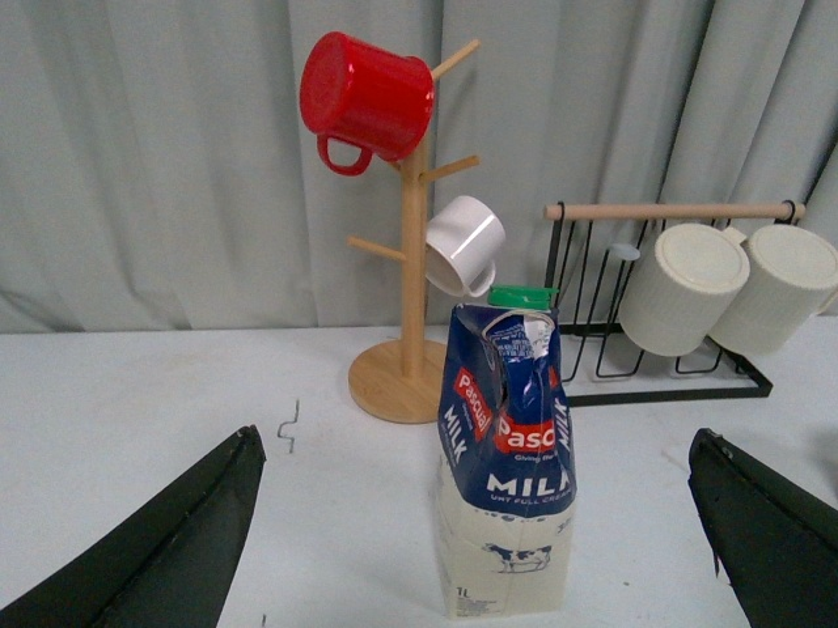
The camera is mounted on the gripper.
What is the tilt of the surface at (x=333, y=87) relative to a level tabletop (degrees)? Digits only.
75
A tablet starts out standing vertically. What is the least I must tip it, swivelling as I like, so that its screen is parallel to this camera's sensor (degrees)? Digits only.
30
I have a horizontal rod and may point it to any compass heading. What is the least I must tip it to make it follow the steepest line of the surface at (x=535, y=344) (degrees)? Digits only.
27
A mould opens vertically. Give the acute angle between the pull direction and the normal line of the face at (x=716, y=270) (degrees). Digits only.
25
